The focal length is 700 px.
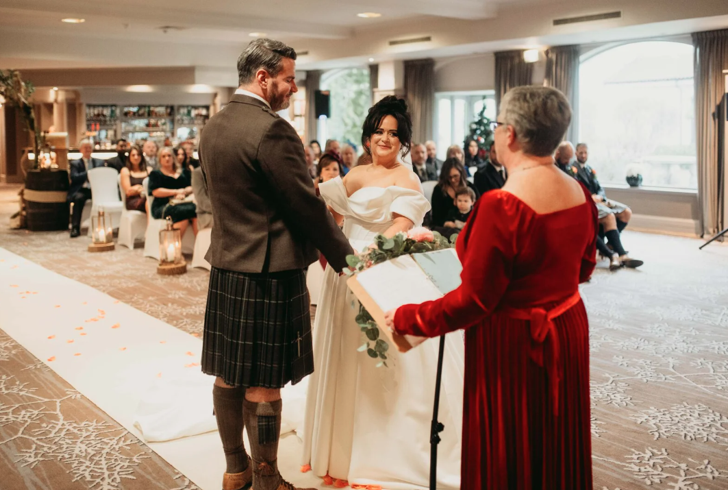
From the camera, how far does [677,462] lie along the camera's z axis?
307 cm

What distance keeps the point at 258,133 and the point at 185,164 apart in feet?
24.7

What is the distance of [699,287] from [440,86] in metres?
8.60

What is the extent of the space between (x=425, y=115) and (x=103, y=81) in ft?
27.7

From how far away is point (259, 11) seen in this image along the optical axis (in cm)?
1088

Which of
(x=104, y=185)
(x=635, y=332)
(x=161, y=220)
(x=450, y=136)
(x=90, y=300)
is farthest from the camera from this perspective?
(x=450, y=136)

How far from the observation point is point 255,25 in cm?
1168

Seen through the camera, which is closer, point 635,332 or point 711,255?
point 635,332

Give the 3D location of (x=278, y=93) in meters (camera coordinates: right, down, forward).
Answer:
(-0.29, -0.52, 2.37)

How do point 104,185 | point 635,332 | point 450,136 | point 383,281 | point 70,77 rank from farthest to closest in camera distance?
point 70,77 > point 450,136 > point 104,185 > point 635,332 > point 383,281

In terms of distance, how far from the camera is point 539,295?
5.91ft

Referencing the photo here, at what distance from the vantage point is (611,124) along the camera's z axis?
1191 cm

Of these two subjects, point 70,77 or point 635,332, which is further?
point 70,77

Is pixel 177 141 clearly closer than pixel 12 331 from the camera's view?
No

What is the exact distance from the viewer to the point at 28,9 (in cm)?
1002

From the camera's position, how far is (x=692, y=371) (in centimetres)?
433

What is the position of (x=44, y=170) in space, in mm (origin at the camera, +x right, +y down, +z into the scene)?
(-4798, -1112, 10461)

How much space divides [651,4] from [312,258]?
8.31 metres

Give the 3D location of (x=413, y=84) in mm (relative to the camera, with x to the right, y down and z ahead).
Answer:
(1013, -3291, 14289)

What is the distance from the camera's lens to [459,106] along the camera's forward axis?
574 inches

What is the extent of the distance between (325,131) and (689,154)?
9662mm

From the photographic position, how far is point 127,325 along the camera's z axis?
5.41 meters

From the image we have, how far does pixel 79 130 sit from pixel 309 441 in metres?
18.9
